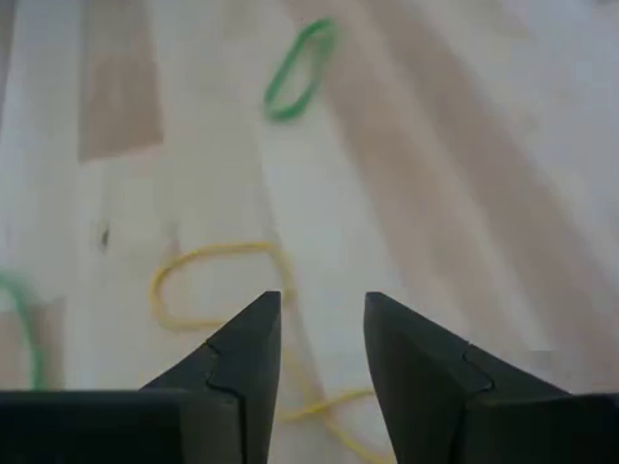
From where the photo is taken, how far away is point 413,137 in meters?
0.215

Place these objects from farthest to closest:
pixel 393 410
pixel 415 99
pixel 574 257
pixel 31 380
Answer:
pixel 415 99 → pixel 574 257 → pixel 31 380 → pixel 393 410

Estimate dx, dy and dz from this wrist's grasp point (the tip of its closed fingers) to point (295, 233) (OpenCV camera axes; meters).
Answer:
(-0.010, -0.018, 0.078)

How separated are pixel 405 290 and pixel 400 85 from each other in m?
0.121

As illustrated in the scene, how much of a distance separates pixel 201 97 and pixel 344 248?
0.400 feet

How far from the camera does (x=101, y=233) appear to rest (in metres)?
0.189

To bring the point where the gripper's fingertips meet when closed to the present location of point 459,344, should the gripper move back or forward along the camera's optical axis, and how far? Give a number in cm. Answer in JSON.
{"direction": "back", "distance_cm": 3.3}

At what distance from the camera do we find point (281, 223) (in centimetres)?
19.1

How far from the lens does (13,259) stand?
0.598ft

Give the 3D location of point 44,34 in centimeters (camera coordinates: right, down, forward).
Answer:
(-17.5, -13.1, 26.3)

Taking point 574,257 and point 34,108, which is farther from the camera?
point 34,108

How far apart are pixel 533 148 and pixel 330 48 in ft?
0.410

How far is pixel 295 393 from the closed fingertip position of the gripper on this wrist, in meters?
0.061

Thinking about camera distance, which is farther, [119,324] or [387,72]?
[387,72]

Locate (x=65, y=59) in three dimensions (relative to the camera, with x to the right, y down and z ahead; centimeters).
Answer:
(-15.3, -10.8, 25.1)

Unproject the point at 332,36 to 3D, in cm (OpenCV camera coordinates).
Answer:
(1.3, -11.9, 25.5)

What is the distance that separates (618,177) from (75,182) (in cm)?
26.1

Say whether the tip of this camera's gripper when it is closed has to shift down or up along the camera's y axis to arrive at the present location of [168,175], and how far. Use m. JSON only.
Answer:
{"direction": "up", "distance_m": 0.047}

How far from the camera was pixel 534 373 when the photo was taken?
15.8 cm

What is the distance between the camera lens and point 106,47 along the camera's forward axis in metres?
0.255

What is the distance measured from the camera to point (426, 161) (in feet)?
0.678

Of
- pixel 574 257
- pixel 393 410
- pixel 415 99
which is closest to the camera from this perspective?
pixel 393 410

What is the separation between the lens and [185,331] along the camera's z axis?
0.166 meters

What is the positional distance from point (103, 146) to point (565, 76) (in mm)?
252

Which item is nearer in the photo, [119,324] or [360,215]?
[119,324]

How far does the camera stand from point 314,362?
6.29 inches

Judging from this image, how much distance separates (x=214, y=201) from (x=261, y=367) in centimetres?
13.7
